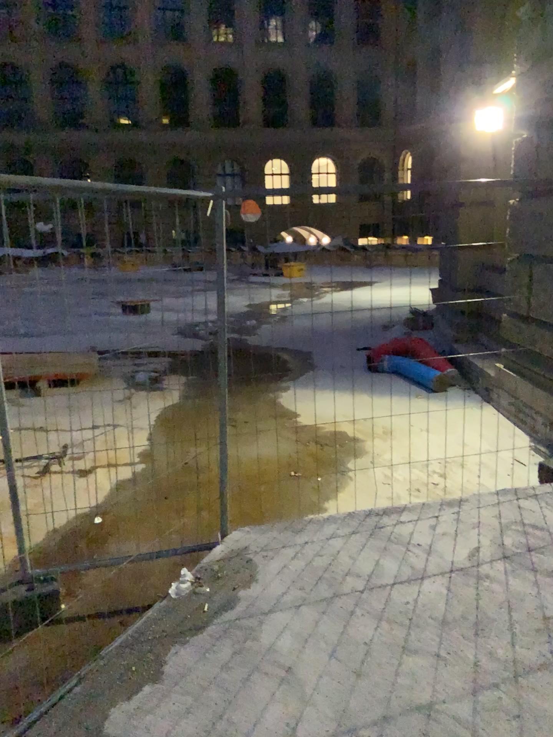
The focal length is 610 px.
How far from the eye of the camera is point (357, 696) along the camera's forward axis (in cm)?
205

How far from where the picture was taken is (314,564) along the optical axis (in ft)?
9.20

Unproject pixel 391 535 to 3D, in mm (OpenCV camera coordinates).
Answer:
(572, 861, 3010)

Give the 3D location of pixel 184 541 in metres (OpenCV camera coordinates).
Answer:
(-0.45, 0.90, 3.04)

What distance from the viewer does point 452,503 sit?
3.27 meters

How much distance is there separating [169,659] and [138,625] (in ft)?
0.86

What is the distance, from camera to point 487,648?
86.7 inches

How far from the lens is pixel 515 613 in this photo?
7.77 ft

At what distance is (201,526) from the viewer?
3.13 metres

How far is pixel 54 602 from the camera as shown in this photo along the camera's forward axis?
2.88 m

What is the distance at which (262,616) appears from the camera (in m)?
2.46

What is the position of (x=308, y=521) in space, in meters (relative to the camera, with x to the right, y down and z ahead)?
(0.17, 0.84, 3.21)

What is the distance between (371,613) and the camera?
2438 millimetres

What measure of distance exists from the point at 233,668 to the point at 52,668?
30.3 inches
